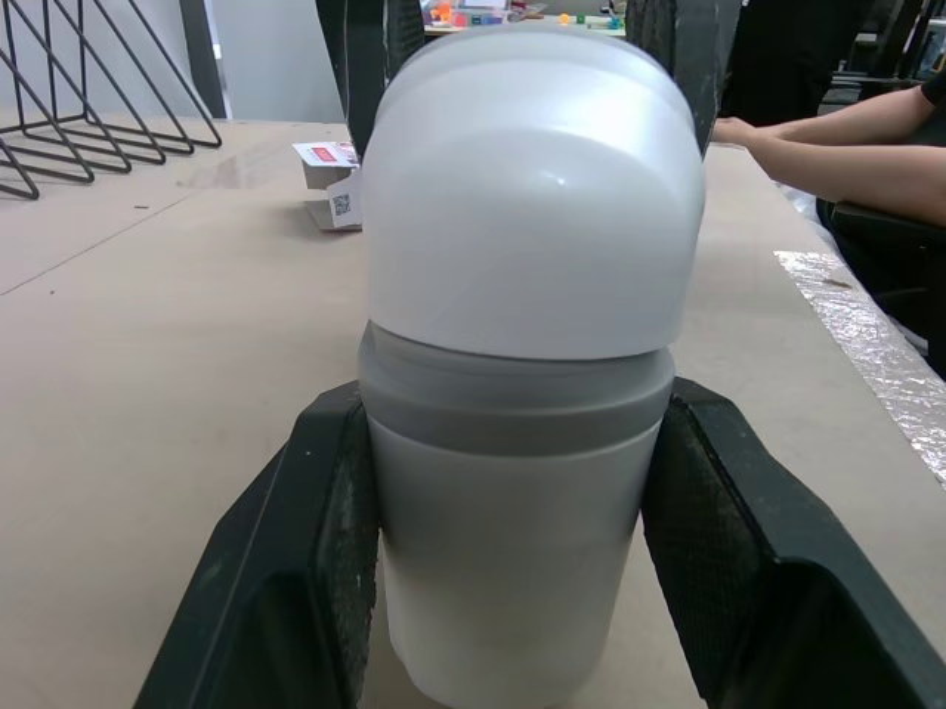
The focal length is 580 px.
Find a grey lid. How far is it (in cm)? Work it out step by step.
Location: (438, 398)
Endpoints: (361, 382), (664, 410)
Apparent size = √((664 − 361)² + (410 − 382)²) = 304 px
True size ≈ 3.9 cm
Depth = focal length × true size ÷ apparent size = 580 × 3.9 ÷ 304 = 7.4 cm
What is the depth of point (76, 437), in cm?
17.4
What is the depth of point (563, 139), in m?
0.063
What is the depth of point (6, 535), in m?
0.145
